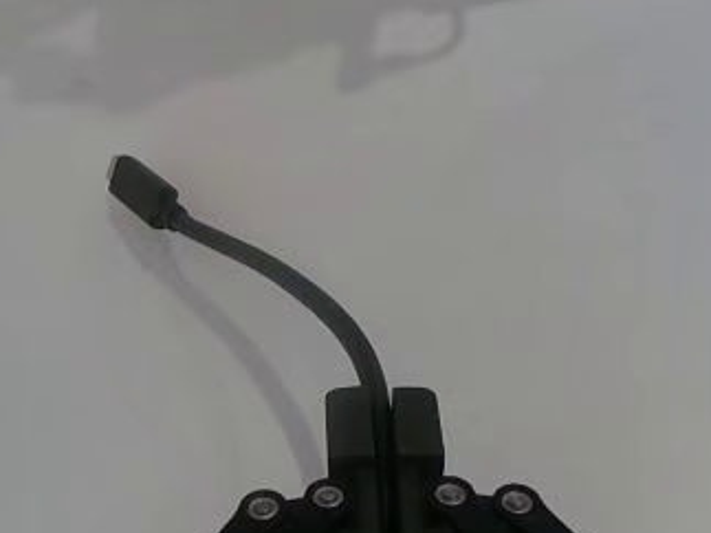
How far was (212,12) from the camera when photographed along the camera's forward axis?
12.42 inches

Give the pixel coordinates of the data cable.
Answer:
(289, 285)

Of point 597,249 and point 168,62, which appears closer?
point 597,249

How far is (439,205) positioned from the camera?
25.0 centimetres

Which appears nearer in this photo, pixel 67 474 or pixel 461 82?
pixel 67 474

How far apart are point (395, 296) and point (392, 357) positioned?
0.019 m

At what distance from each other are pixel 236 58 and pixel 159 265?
3.46 inches

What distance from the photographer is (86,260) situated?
0.253 metres

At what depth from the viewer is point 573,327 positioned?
0.221 m

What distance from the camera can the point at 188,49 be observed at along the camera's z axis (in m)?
0.304

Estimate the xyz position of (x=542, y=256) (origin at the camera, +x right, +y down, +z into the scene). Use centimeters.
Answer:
(5.1, -0.2, 23.6)

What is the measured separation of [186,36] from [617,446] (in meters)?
0.203

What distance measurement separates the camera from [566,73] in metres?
0.276

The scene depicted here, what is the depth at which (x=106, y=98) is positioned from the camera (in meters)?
0.294

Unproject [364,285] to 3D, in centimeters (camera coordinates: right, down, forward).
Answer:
(0.2, 0.5, 23.6)

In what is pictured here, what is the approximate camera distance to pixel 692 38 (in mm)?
278

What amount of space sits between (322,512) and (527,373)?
85mm
